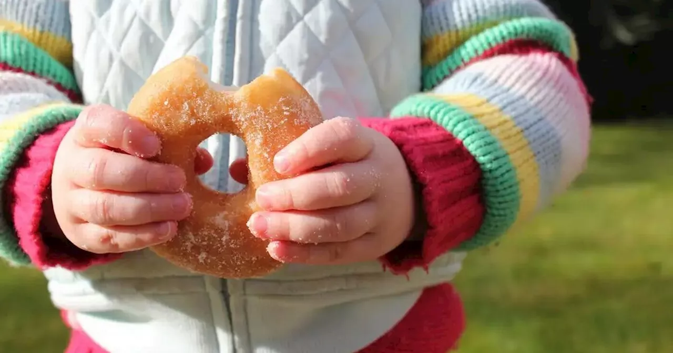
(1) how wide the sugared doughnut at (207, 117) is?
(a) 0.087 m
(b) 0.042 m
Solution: a
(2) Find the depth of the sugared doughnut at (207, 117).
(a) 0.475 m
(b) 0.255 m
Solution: a
